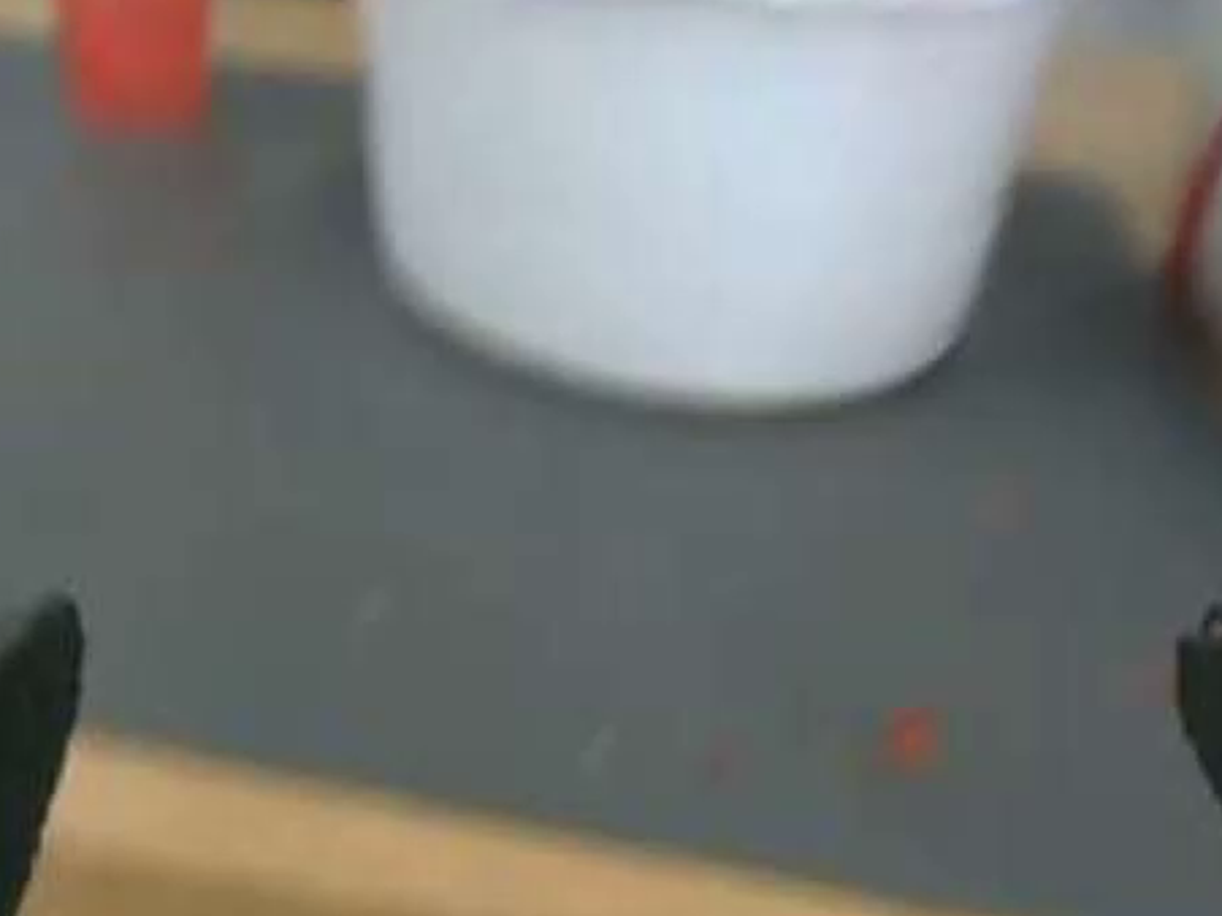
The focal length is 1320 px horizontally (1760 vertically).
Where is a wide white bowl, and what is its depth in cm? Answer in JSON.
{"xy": [708, 77], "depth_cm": 30.7}
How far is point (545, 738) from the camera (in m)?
0.245
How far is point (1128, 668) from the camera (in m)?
0.275
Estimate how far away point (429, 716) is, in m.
0.248
